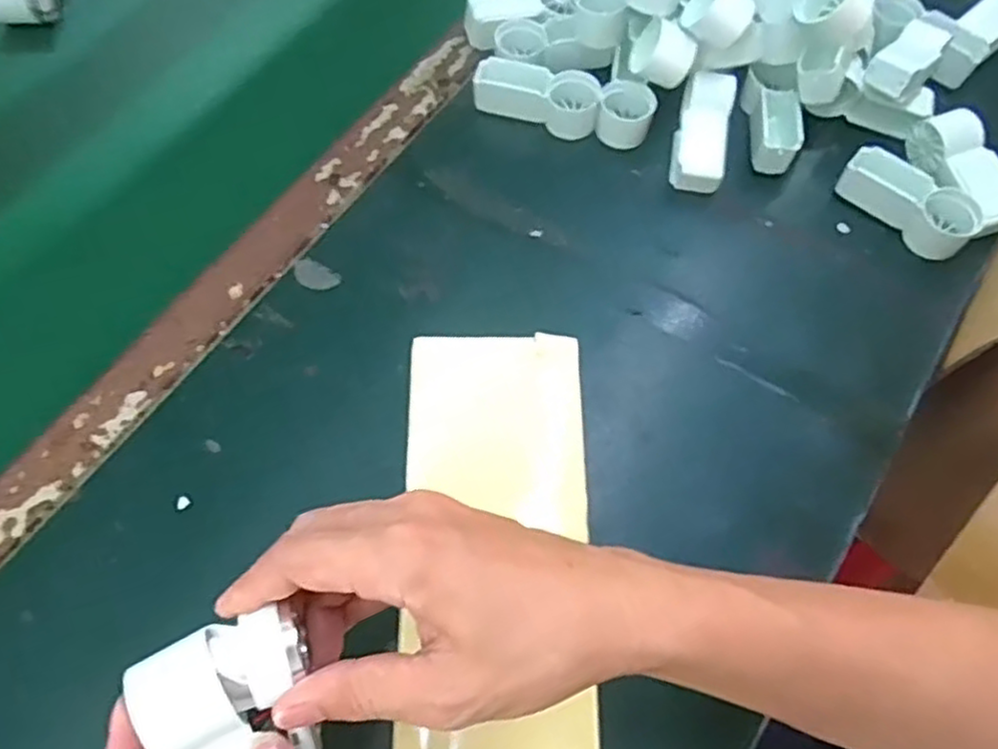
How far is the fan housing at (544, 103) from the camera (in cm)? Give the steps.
Opposite edges: (472, 88), (598, 110)
Actual size ≈ 9.5 cm
Size in pixels = √((598 - 472)² + (110 - 88)²) = 128 px
Focal length ≈ 730 px
Distance = focal length × actual size / size in pixels = 730 × 9.5 / 128 = 54.2 cm
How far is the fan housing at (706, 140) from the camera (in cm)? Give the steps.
Opposite edges: (711, 72), (693, 192)
Actual size ≈ 8.8 cm
Size in pixels = √((711 - 693)² + (192 - 72)²) = 121 px
Distance = focal length × actual size / size in pixels = 730 × 8.8 / 121 = 53.1 cm
